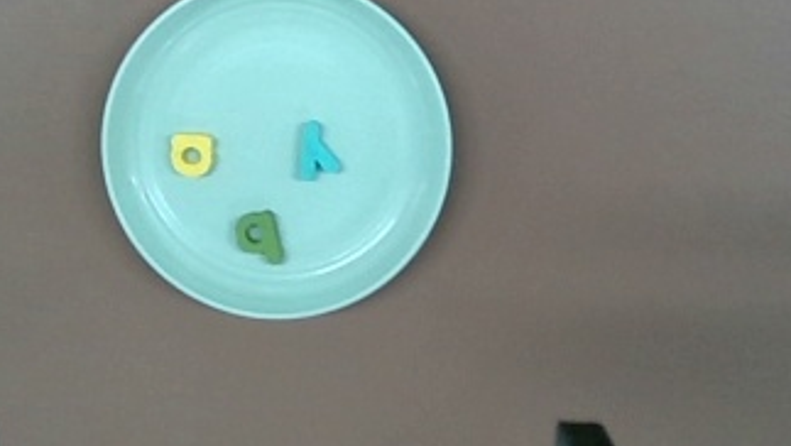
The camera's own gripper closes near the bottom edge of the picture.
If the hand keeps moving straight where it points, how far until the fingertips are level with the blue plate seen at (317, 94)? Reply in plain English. Counting only the direction the gripper points, the blue plate is ahead of the jaw tips by 39.3 cm.
